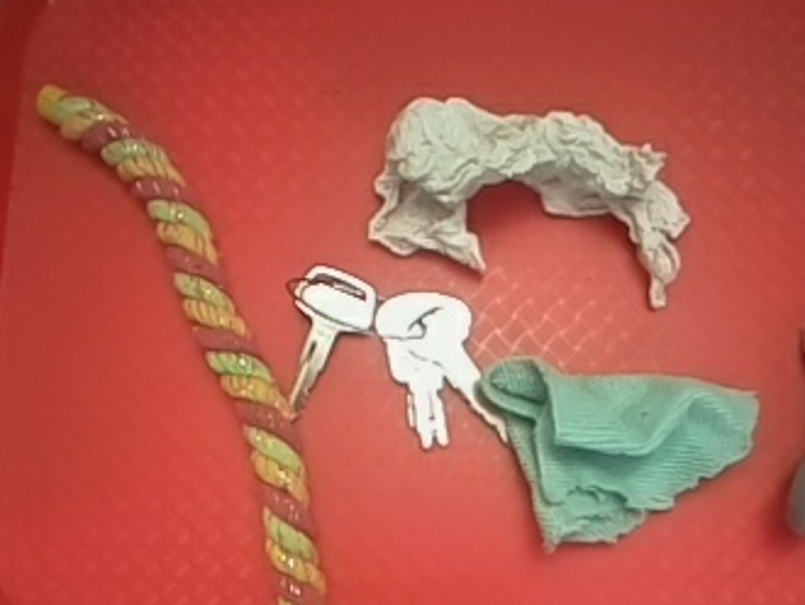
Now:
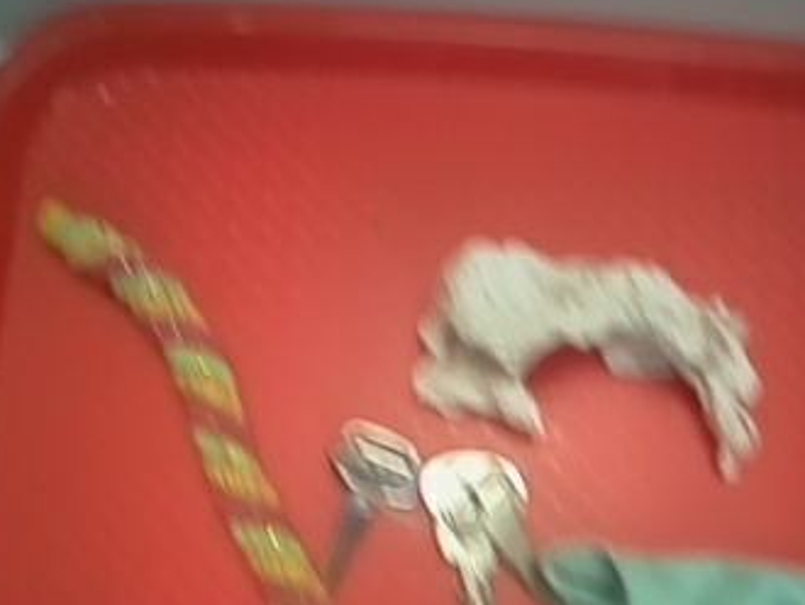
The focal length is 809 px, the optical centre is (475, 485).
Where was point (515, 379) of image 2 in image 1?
[459, 220]
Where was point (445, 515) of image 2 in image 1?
[395, 340]
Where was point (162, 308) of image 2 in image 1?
[145, 171]
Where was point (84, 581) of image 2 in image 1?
[83, 407]
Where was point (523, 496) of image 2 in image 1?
[466, 322]
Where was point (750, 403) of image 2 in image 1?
[674, 235]
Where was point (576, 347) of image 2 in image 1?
[515, 190]
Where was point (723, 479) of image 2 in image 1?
[650, 304]
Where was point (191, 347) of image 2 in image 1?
[171, 203]
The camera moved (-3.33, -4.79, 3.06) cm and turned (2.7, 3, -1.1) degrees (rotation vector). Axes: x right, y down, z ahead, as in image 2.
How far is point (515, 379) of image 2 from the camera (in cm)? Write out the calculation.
Same point in image 1: (459, 220)
Lens distortion: small
With the camera's turn undone = (459, 220) rotated by (-2.7, -3, 1.1) degrees = (422, 260)
Parallax in y = 260 - 379 = -119 px
Pixels from centre = 260 - 485 = -225 px
Depth = (focal length * move down - pixels from centre * move ahead) / parallax = (809 * (-4.79) - (-225) * 3.06) / (-119) = (-3875.11 - (-688.5)) / (-119) = -3186.61 / (-119) = 26.8 cm
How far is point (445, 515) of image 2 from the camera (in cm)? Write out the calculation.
Same point in image 1: (395, 340)
Lens distortion: small
With the camera's turn undone = (395, 340) rotated by (-2.7, -3, 1.1) degrees = (355, 376)
Parallax in y = 376 - 515 = -139 px
Pixels from centre = 376 - 485 = -109 px
Depth = (focal length * move down - pixels from centre * move ahead) / parallax = (809 * (-4.79) - (-109) * 3.06) / (-139) = (-3875.11 - (-333.54)) / (-139) = -3541.57 / (-139) = 25.5 cm
